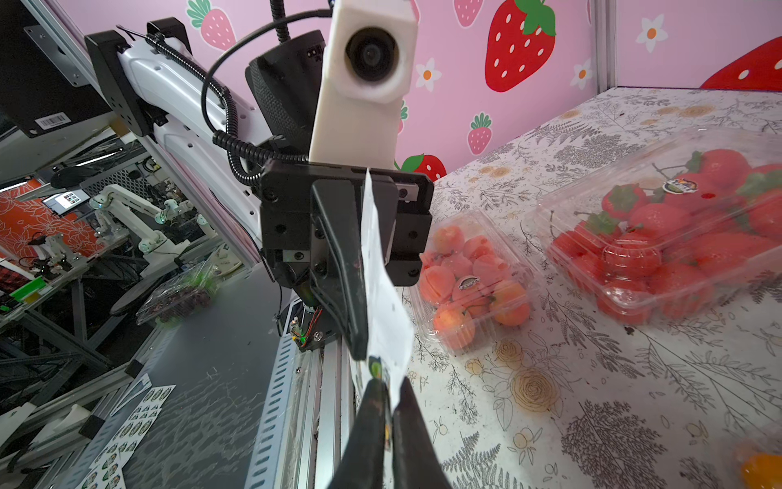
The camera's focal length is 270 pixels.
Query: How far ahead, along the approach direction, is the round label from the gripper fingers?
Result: about 0.181 meters
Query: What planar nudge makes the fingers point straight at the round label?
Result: right: 0.263 meters / up: 0.018 meters
